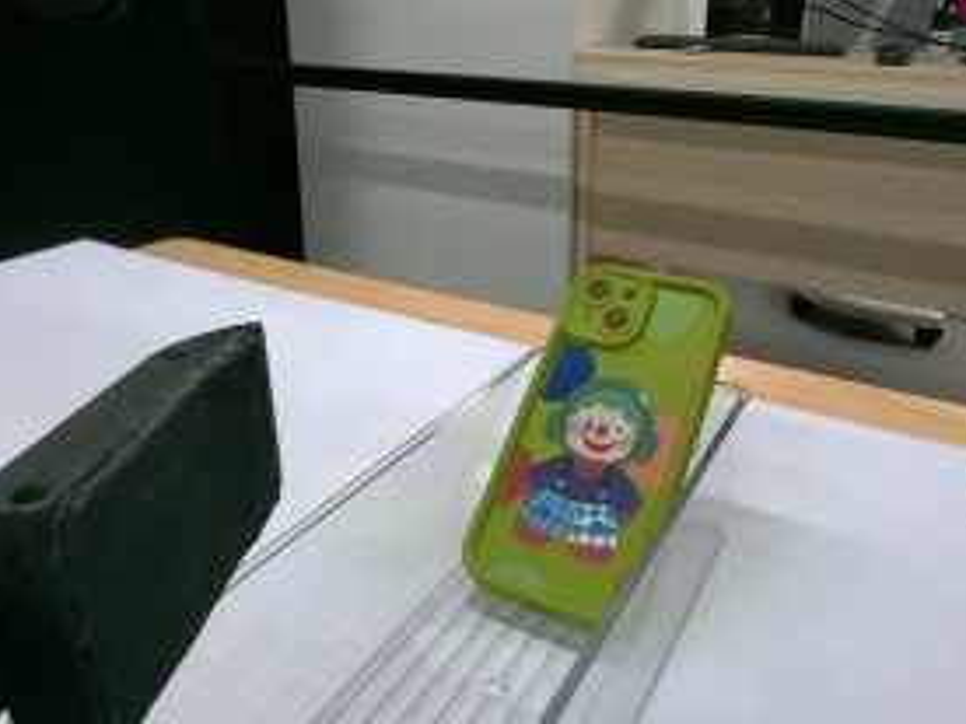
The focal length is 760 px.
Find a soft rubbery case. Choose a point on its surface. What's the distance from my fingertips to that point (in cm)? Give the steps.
Where the fingertips would meet: pixel (618, 347), depth ≈ 11.2 cm
Soft rubbery case: pixel (593, 459), depth ≈ 30.6 cm
Forward = object depth - fingertip depth = 30.6 - 11.2 = 19.4 cm
Right of the fingertips ≈ 0.5 cm
Down from the fingertips ≈ 5.7 cm
Distance = √(forward² + right² + down²) = √(19.4² + 0.5² + 5.7²) = 20.2 cm
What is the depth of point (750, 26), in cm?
222.0
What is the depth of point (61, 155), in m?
1.491
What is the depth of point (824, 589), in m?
0.307
